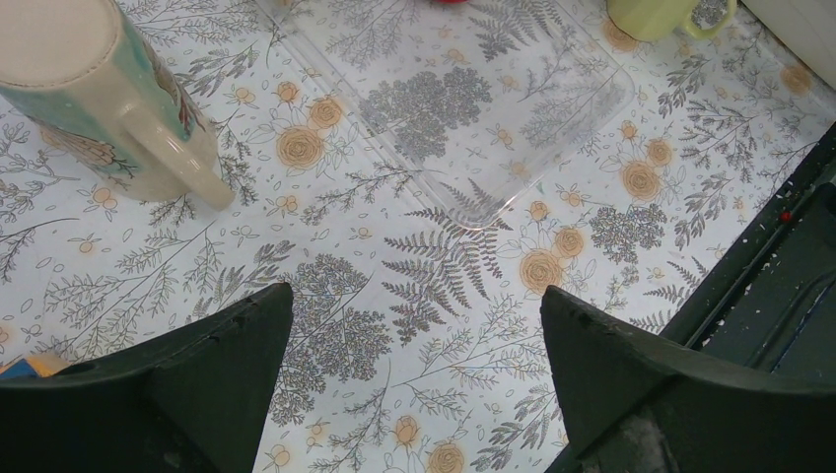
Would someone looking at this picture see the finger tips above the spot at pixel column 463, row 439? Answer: yes
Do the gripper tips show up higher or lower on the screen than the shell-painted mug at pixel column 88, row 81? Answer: lower
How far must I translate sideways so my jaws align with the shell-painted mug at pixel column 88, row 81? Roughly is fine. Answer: left 17 cm
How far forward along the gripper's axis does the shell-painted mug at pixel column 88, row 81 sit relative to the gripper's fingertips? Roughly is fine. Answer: 12 cm
